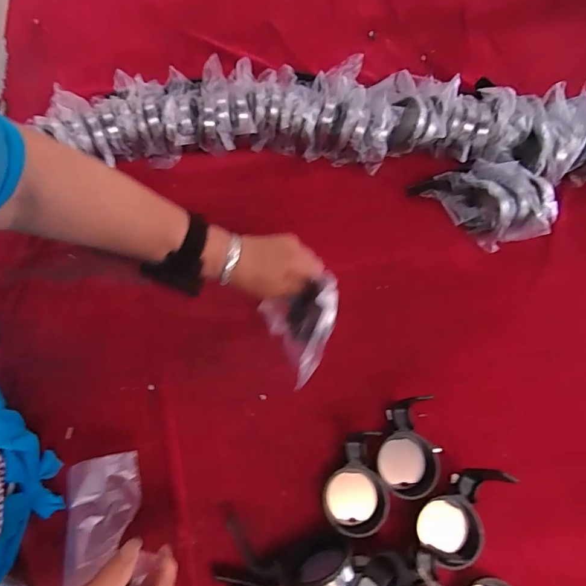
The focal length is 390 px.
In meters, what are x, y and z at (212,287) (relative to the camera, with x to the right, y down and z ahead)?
(-0.113, -0.006, 0.520)

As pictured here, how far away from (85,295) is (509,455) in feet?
1.93

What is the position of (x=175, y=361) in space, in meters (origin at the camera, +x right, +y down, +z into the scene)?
(-0.155, 0.089, 0.483)

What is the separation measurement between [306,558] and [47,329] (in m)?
0.42

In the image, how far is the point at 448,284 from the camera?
0.58 m

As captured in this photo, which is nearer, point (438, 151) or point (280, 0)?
point (438, 151)

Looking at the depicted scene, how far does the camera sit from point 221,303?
51.4 centimetres

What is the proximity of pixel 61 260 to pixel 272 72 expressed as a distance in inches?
16.95

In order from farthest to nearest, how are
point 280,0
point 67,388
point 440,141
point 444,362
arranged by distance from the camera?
point 280,0, point 440,141, point 444,362, point 67,388

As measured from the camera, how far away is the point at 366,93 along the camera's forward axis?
0.58 m

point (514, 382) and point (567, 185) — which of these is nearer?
point (514, 382)

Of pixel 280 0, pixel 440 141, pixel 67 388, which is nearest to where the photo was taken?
pixel 67 388

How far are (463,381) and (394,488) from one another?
16.8cm

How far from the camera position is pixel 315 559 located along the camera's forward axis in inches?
16.63

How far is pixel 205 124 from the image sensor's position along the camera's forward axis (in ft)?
1.83

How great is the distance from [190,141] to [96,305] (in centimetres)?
27.1

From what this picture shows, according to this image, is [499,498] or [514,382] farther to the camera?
[514,382]

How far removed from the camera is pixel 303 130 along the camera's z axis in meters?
0.57

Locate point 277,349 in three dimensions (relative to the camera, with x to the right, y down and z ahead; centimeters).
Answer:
(-2.4, 7.3, 49.9)

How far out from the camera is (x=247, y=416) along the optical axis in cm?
47.9

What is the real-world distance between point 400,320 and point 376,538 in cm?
26.4

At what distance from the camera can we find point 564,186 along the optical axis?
2.119ft

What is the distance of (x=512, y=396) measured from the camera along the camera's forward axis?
21.29 inches
